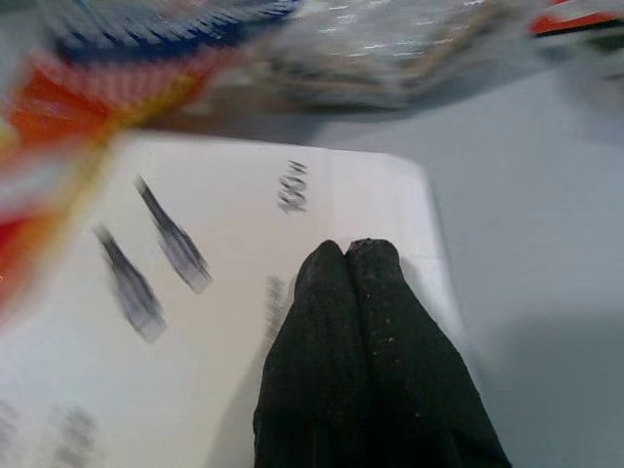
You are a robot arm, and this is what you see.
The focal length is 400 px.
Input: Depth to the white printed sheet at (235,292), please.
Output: Roughly 0.105 m.
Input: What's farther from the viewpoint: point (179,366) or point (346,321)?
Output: It would be point (179,366).
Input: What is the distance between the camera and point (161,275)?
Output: I'd estimate 0.108 m.
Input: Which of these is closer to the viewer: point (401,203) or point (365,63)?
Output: The nearer one is point (401,203).
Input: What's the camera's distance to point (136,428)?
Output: Approximately 0.083 m.
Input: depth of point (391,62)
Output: Around 0.173 m.
